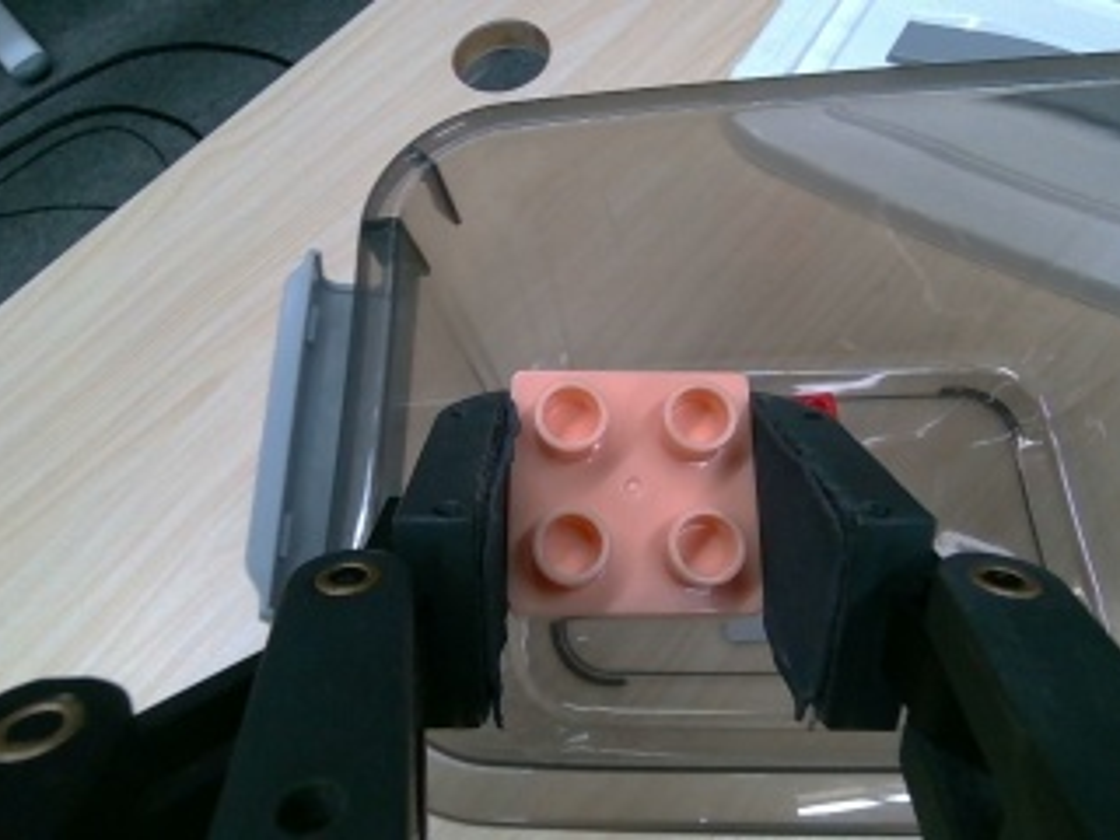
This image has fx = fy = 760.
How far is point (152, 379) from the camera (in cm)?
32.6
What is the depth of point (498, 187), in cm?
20.5
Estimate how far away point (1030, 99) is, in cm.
18.4
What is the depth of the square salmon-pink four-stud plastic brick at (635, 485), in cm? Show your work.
Real size ≈ 3.5 cm
Edges: (635, 376), (635, 614)
Apparent size = 614 − 376 = 238 px
Depth = focal length × real size ÷ apparent size = 760 × 3.5 ÷ 238 = 11.2 cm
